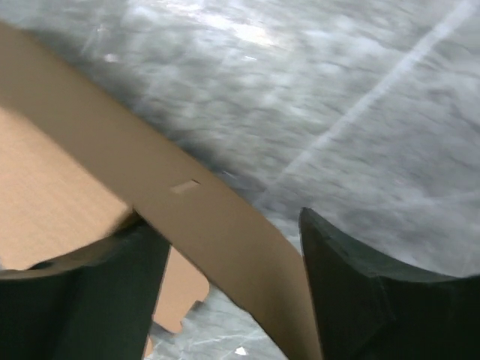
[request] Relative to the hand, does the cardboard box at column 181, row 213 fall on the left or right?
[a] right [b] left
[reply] b
